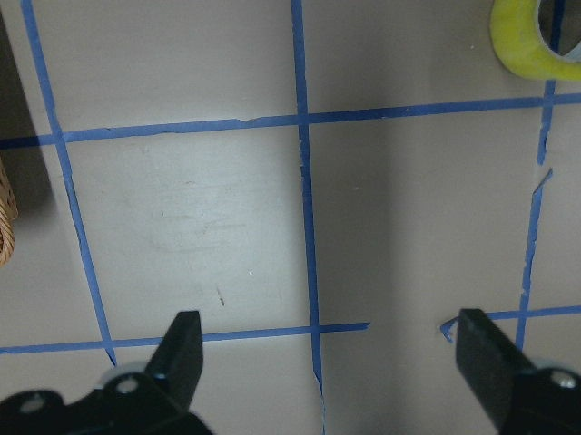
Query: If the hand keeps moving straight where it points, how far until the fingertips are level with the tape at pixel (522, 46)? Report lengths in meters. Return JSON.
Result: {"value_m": 0.235}
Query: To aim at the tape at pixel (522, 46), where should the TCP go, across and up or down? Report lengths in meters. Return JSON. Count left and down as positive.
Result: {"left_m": -0.172, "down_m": -0.137}
